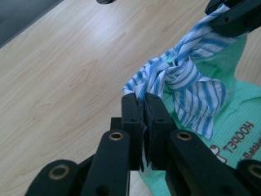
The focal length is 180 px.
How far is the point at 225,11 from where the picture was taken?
4.7 in
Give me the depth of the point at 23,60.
11.8 in
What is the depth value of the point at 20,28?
47.7 in
